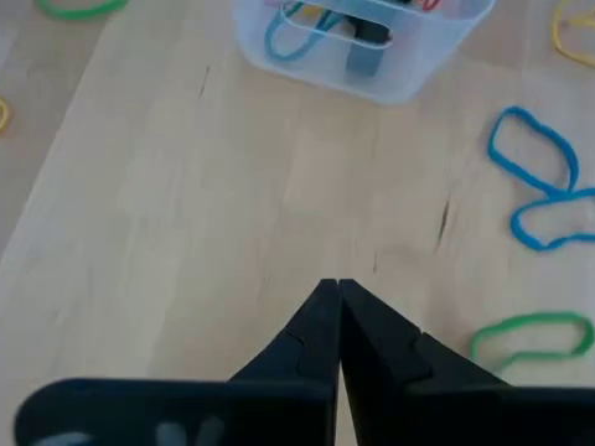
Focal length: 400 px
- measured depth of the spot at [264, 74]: 261mm
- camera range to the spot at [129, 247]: 220mm
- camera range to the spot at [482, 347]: 225mm
